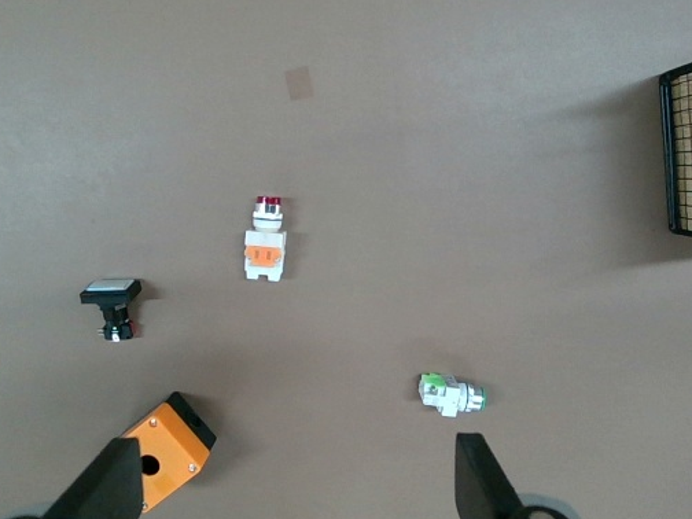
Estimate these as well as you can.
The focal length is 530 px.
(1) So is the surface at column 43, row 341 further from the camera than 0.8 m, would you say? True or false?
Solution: False
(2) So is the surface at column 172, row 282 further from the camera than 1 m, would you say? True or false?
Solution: False
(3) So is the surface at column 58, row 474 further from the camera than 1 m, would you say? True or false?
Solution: False
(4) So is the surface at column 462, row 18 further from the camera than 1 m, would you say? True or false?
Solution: False
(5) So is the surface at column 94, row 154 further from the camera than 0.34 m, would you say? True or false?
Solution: True
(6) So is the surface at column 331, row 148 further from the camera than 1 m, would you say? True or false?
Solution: False
